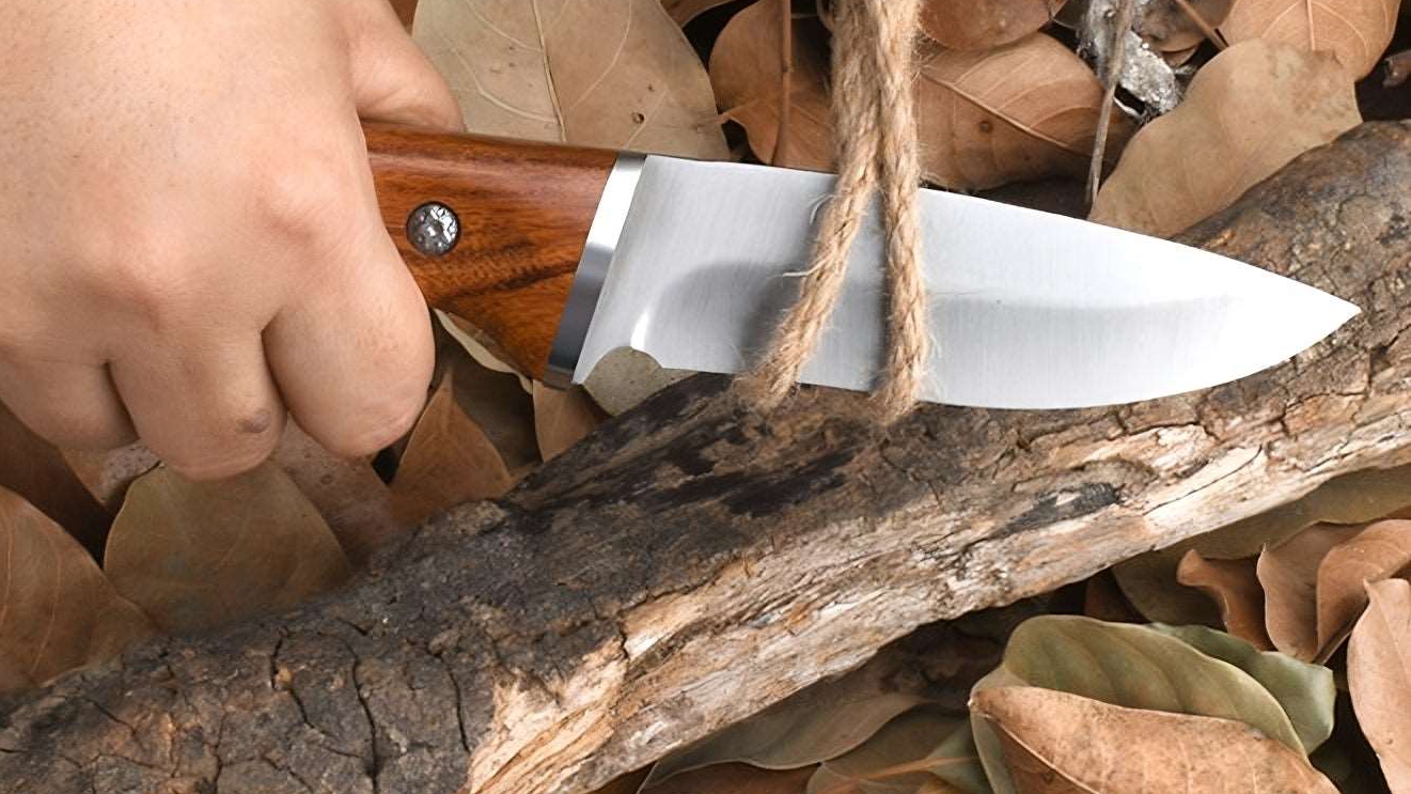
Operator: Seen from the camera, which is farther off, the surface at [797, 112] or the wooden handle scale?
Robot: the surface at [797, 112]
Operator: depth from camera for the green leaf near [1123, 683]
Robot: 0.395 m
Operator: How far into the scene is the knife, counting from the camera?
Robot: 0.362 m
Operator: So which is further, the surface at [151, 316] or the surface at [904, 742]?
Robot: the surface at [904, 742]
